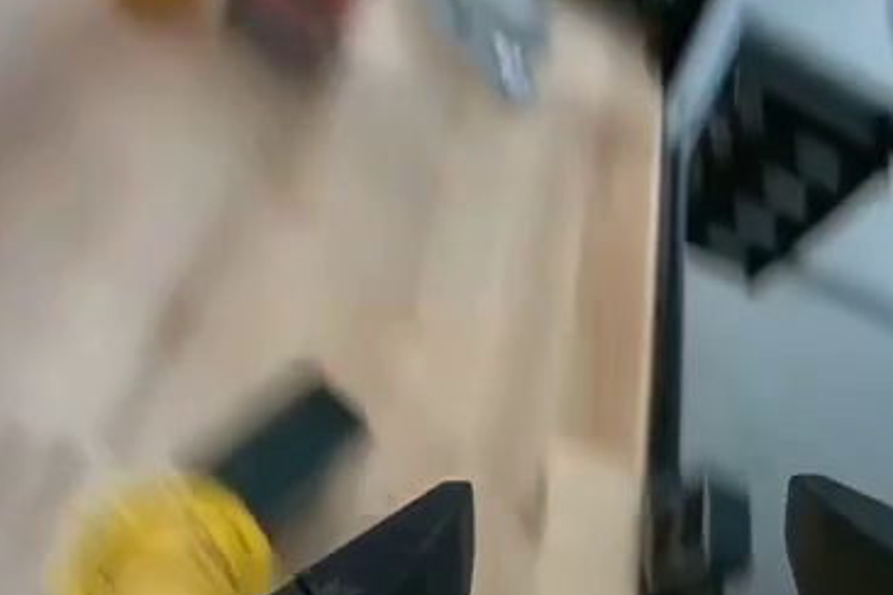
Compared with the jaws, the yellow lid at (164, 569) is off to the left.
In the gripper's forward direction, the gap from the tips to the yellow lid at (164, 569) measures 6.8 centimetres.
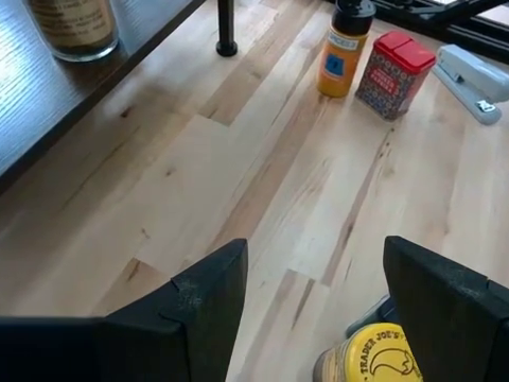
Compared with the jaws, the yellow-lidded jar at (380, 356) is off to the right.
In the gripper's forward direction, the gap from the tips to the yellow-lidded jar at (380, 356) measures 4.8 centimetres.
